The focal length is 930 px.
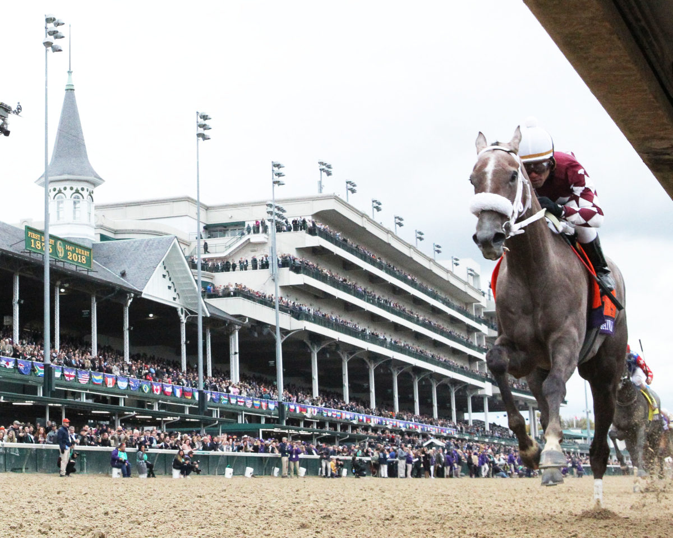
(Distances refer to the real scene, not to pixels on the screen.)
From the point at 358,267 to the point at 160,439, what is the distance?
46.6 m

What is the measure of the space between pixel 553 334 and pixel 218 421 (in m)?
36.3

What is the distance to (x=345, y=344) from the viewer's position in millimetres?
67812

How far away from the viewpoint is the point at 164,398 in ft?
135

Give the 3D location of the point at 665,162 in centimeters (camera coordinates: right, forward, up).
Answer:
(227, 645, 74)

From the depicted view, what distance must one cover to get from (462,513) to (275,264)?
138ft

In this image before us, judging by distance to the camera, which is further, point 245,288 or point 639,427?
point 245,288

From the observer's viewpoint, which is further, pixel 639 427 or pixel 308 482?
pixel 308 482

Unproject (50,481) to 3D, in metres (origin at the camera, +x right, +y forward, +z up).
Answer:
(-5.87, 19.16, -4.37)

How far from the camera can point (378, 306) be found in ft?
249

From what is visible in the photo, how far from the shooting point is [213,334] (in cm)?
5481

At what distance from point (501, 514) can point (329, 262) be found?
63.4 metres

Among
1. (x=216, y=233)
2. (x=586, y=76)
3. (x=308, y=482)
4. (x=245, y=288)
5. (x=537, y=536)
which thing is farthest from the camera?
(x=216, y=233)

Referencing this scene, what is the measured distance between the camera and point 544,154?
8.65m

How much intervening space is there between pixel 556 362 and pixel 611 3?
3.83m

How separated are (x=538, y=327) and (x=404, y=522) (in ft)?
6.89

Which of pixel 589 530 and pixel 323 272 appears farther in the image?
pixel 323 272

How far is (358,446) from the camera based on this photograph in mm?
46594

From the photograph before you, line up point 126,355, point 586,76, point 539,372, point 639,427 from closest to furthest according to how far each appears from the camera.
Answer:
1. point 586,76
2. point 539,372
3. point 639,427
4. point 126,355

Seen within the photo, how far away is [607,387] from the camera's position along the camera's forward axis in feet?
30.7

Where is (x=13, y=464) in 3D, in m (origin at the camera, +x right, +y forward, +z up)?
(-7.87, 22.70, -4.75)

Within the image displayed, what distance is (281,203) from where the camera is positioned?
73.1m

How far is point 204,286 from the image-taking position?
59.5m
